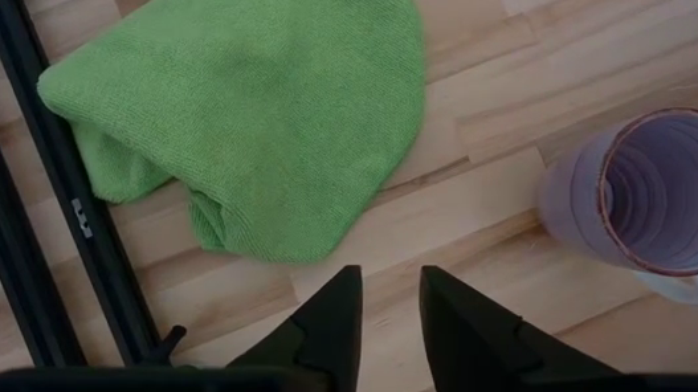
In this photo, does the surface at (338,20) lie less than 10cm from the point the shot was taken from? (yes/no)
No
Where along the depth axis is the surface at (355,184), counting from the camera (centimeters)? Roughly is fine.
Around 31cm
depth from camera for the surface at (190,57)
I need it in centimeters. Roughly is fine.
Around 27cm
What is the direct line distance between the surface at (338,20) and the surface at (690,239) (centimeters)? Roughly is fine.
Around 26cm
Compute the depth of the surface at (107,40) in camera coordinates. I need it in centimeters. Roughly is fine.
Around 29cm
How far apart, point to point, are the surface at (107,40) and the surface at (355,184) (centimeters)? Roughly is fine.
Around 19cm
